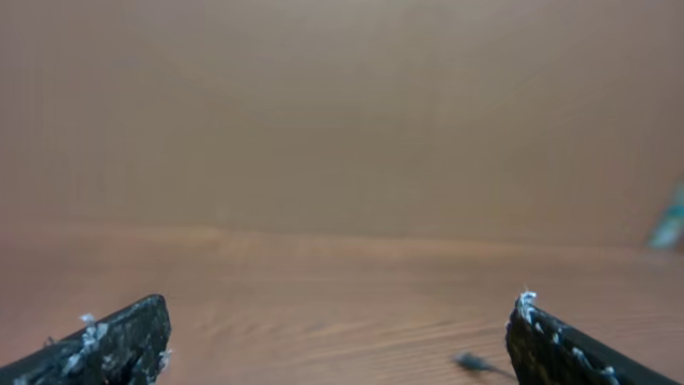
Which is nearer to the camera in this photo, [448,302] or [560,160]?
[448,302]

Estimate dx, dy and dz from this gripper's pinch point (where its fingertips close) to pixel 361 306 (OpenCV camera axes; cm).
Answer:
(2.8, 12.9, 40.4)

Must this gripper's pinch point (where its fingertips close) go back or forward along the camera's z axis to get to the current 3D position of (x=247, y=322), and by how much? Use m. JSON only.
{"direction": "forward", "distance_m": 0.342}

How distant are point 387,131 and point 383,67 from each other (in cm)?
11.2

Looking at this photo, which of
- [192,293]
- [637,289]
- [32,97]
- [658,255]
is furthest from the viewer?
[658,255]

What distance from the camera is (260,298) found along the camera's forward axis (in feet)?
1.581

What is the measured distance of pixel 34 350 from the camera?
0.356 metres

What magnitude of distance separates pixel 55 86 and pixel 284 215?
41.3 centimetres

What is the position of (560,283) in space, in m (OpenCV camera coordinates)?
(0.405, 0.170, 0.643)

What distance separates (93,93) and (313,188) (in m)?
0.385

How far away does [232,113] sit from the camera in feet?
1.924

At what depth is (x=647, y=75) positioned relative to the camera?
0.713m

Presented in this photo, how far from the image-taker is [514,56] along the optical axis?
64.3cm

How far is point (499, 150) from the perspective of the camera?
2.334ft

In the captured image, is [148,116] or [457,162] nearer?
[148,116]

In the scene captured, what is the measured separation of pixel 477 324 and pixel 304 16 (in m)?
0.541

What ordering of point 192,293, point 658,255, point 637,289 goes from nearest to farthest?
point 192,293, point 637,289, point 658,255

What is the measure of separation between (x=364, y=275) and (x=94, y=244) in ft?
1.415

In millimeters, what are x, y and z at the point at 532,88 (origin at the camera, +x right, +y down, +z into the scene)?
(370, -205, 674)

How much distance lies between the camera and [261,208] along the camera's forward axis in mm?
655

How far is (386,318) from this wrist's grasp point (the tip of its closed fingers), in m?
0.416

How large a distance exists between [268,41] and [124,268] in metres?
0.409

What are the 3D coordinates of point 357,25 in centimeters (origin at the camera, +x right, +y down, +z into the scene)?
(2.4, -27.8, 57.4)

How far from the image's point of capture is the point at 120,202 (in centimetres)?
60.0

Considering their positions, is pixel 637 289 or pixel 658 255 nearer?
pixel 637 289

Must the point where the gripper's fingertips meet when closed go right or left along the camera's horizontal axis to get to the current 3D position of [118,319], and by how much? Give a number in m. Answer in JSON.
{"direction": "left", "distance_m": 0.048}

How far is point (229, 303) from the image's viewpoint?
46.3 centimetres
